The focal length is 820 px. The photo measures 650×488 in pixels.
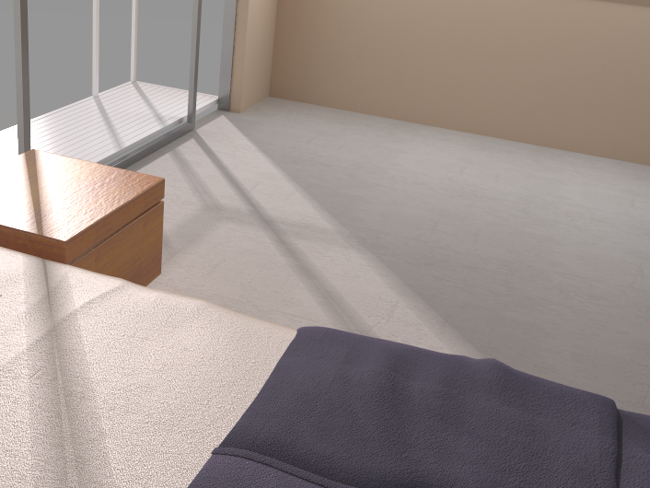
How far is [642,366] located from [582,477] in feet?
5.75

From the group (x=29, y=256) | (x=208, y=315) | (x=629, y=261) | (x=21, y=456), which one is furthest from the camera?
(x=629, y=261)

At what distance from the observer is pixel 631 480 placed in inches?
65.1

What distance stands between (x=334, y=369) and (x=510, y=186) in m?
3.35

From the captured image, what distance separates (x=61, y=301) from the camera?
2022 millimetres

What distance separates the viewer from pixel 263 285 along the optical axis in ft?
11.3

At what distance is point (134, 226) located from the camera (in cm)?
274

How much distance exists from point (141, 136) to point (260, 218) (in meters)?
1.18

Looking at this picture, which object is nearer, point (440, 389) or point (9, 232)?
point (440, 389)

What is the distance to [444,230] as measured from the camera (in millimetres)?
4218

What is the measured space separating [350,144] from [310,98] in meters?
0.96

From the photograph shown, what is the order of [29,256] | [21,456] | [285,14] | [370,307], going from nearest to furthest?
[21,456], [29,256], [370,307], [285,14]

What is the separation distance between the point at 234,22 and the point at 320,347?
403 centimetres

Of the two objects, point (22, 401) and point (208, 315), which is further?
point (208, 315)

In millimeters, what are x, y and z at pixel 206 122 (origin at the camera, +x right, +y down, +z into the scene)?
(-801, -821, 5467)

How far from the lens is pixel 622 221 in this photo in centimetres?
463

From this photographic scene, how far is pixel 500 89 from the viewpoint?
5757 millimetres

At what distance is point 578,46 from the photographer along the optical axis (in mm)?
5505

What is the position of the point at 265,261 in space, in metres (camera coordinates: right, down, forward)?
(-0.27, 0.08, 3.66)

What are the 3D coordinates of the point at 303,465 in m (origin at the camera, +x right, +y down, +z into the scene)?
(-0.04, 0.41, 1.55)

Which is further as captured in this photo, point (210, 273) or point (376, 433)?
point (210, 273)

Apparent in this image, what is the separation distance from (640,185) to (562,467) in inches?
158

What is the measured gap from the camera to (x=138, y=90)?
5.75 meters
